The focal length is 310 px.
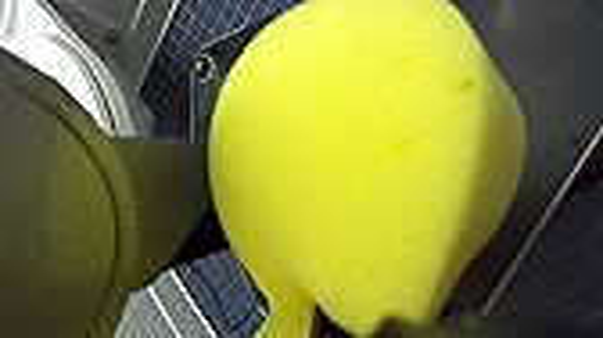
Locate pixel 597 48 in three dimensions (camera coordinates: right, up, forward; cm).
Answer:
(31.4, 12.7, 32.1)

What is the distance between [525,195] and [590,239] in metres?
0.355

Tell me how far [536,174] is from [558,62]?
0.396 ft

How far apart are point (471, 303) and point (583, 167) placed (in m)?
0.199

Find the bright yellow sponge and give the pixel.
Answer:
(367, 163)

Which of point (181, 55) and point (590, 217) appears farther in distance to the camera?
point (181, 55)

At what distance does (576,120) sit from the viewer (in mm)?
328

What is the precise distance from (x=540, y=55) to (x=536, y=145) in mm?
98

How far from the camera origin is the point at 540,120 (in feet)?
1.117

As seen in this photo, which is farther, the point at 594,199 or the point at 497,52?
the point at 594,199

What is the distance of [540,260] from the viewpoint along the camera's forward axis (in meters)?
0.595

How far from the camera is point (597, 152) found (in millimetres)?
331

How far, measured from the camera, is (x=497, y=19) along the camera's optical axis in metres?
0.361

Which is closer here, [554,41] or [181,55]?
[554,41]

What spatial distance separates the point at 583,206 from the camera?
0.557 metres

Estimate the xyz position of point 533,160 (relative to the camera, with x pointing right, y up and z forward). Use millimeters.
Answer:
(266, 13, 345)

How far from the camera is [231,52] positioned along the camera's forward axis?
22.92 inches

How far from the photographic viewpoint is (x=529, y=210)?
0.349 meters
